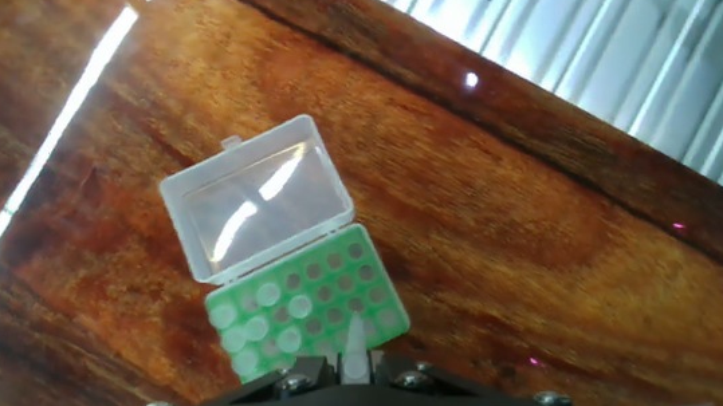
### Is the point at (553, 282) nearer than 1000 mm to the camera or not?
Yep

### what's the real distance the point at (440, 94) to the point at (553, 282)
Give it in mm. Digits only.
152

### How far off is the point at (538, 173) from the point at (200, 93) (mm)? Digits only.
245

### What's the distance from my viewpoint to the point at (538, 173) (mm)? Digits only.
423

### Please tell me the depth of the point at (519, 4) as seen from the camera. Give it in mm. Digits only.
441

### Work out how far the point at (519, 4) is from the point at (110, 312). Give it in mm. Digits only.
362

